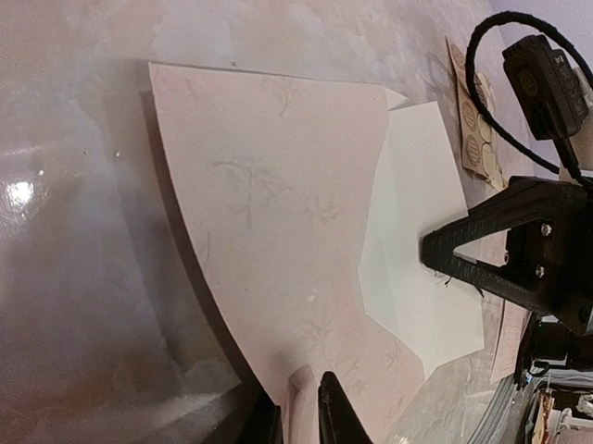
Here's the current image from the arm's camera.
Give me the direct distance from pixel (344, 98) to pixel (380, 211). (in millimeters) 48 mm
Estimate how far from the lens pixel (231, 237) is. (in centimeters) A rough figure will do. 9 cm
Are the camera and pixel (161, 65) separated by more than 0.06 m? yep
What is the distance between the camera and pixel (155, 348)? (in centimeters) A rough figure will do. 7 cm
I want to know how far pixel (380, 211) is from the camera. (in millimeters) 131 mm
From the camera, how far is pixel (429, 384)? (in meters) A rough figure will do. 0.17 m
